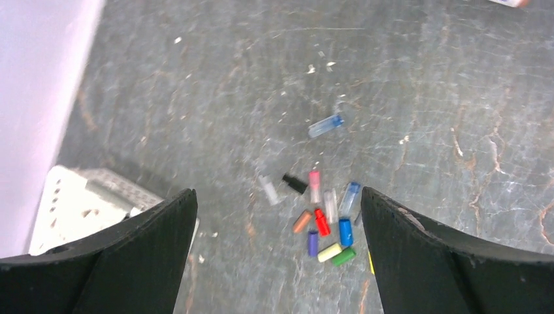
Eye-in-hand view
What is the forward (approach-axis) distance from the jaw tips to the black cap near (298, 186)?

Approx. 12 centimeters.

